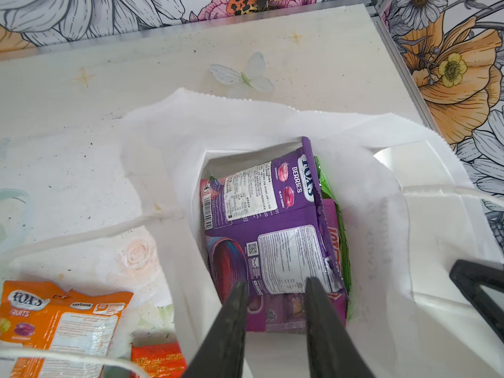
If a crop mistakenly cut the orange-white packet near <46, 318> out of the photo, which half was kept, right or left?
1. right 2. left

1

Imagine arms parked at each side of the frame. Which arm, right or left, would need to stretch more to reach the orange-white packet near <46, 318>?
1. left 2. right

2

Rejecting the object shown higher in the frame, which of the orange-white packet near <46, 318> or the crinkly purple packet near <261, 206> would be chosen?
1. the crinkly purple packet 2. the orange-white packet

2

Sweeping a ruler's edge bottom-to-top across the picture, which object does it meet first, the orange-white packet near <46, 318> or the crinkly purple packet near <261, 206>?
1. the crinkly purple packet 2. the orange-white packet

2

